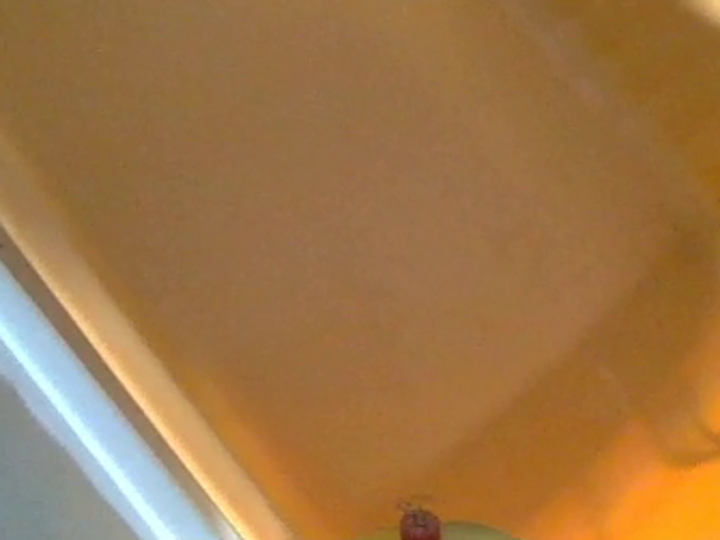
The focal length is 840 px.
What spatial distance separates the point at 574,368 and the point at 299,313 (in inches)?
2.64

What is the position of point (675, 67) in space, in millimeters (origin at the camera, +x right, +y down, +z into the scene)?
(80, -51, 206)

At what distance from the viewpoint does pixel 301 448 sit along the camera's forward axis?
17.7 cm

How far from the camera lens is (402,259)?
0.645 feet

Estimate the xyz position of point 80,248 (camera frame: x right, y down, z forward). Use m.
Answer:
(-0.058, -0.004, 0.178)

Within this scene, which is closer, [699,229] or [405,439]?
[405,439]

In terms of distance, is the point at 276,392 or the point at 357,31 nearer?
the point at 276,392

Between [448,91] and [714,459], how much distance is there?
4.33 inches

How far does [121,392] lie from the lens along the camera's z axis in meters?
0.112

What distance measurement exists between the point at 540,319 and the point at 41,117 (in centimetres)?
12.2

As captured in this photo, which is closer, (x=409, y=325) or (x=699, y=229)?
(x=409, y=325)

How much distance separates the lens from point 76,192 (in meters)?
0.183

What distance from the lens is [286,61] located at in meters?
0.208

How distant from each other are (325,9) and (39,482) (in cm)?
13.0

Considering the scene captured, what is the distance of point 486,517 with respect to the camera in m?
0.181

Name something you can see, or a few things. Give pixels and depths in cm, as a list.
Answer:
- orange bin [368, 155]: 20.4 cm

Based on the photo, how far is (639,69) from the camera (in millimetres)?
214

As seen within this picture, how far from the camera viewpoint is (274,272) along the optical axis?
0.188 metres
